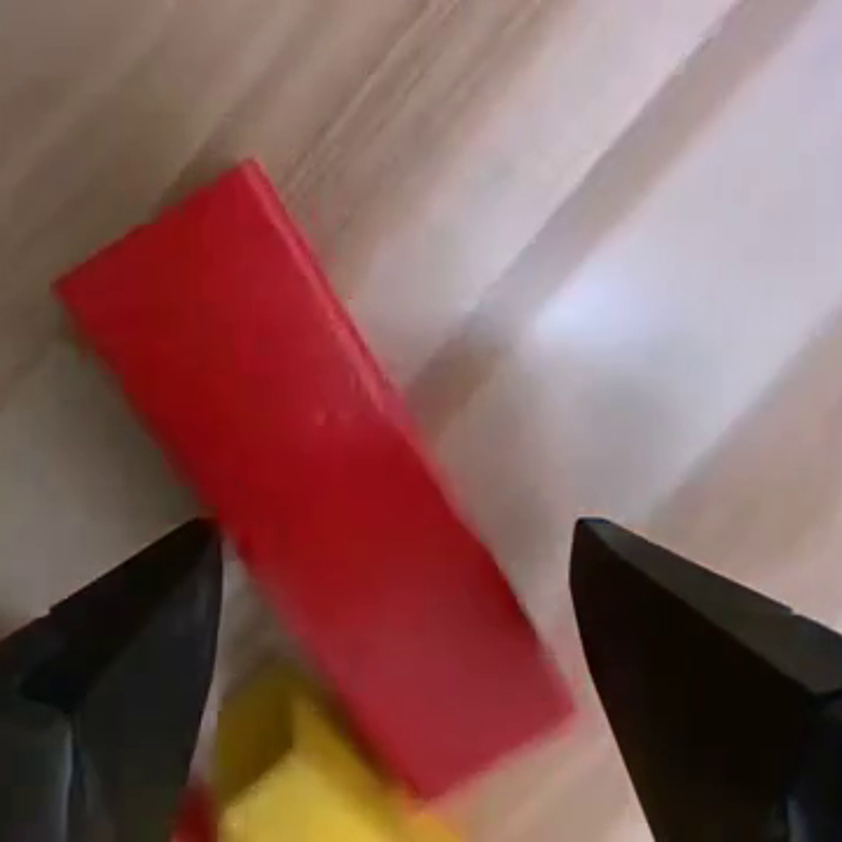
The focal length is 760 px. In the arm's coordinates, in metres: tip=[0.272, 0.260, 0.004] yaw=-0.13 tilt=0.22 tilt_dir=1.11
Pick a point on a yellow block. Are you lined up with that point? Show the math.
Yellow block: pixel (312, 773)
Where the gripper would land: (395, 553)
Offset right in the picture ≈ -0.013 m
Offset up in the picture ≈ -0.025 m
Picture right, in the arm's axes = (cos(yaw), sin(yaw)) = (cos(-0.13), sin(-0.13)) = (0.992, -0.130)
Picture up, in the arm's axes = (-sin(yaw), cos(yaw)) = (0.130, 0.992)
Move = offset right × picture right + offset up × picture up = -0.013 × (0.992, -0.130) + (-0.025) × (0.130, 0.992) = (-0.016, -0.023) m
New position = tip + move = (0.272, 0.260) + (-0.016, -0.023) = (0.256, 0.237) m
Length of the move = √((-0.016)² + (-0.023)²) = 0.028 m
Lined up (within 0.02 m)? 0.028 ≥ 0.02, so no
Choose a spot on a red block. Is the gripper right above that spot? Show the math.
Red block: pixel (307, 611)
Where the gripper would land: (395, 553)
Offset right in the picture ≈ -0.013 m
Offset up in the picture ≈ -0.006 m
Picture right, in the arm's axes = (cos(yaw), sin(yaw)) = (cos(-0.13), sin(-0.13)) = (0.992, -0.130)
Picture up, in the arm's axes = (-sin(yaw), cos(yaw)) = (0.130, 0.992)
Move = offset right × picture right + offset up × picture up = -0.013 × (0.992, -0.130) + (-0.006) × (0.130, 0.992) = (-0.014, -0.004) m
New position = tip + move = (0.272, 0.260) + (-0.014, -0.004) = (0.258, 0.256) m
Length of the move = √((-0.014)² + (-0.004)²) = 0.015 m
Lined up (within 0.02 m)? 0.015 < 0.02, so yes
